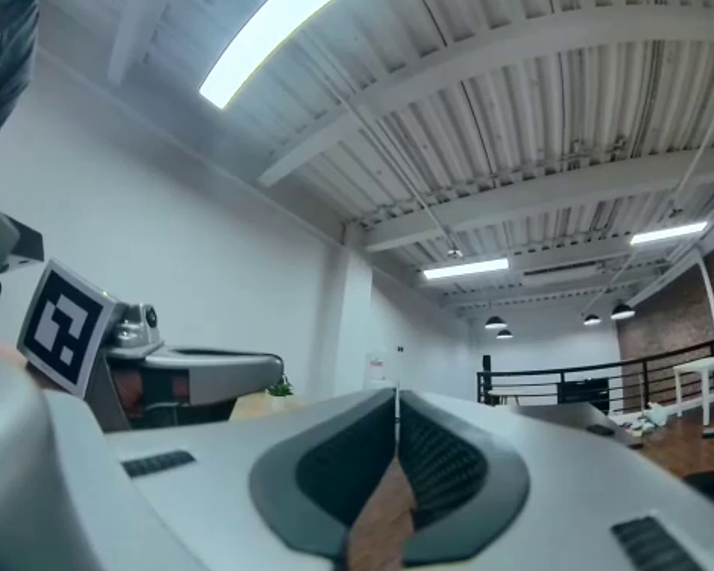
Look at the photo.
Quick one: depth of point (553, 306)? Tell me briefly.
The camera is 5.00 m from point (553, 306).
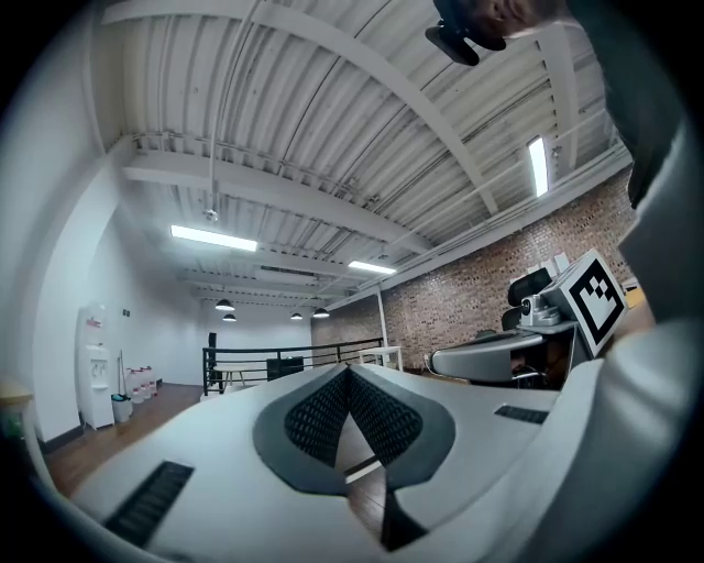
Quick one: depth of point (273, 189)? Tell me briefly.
The camera is 1.70 m from point (273, 189).
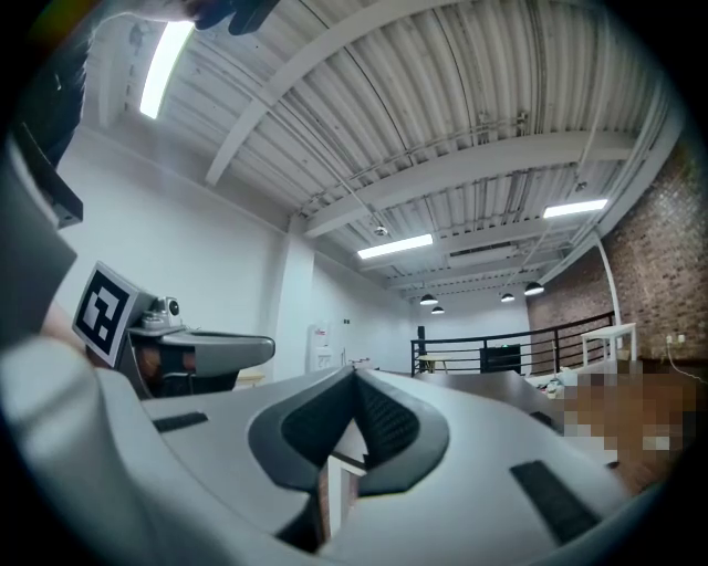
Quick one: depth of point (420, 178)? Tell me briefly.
The camera is 1.67 m from point (420, 178).
